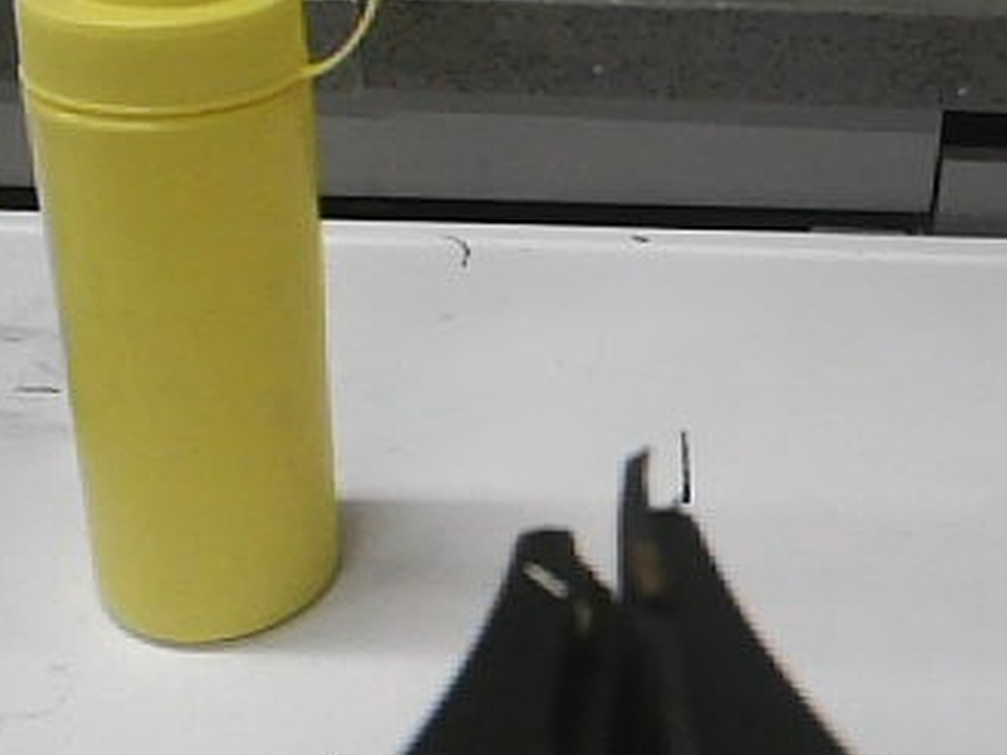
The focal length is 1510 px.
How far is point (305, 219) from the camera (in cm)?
35.4
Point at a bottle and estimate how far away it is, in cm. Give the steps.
Pixel: (167, 75)
Opposite edges: (47, 237), (318, 203)
Size in pixels = √((318 − 47)² + (237 − 203)²) = 273 px
Actual size ≈ 6.0 cm
Depth = focal length × actual size / size in pixels = 1510 × 6.0 / 273 = 33.2 cm
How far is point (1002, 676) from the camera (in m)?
0.38
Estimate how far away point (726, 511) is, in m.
0.44
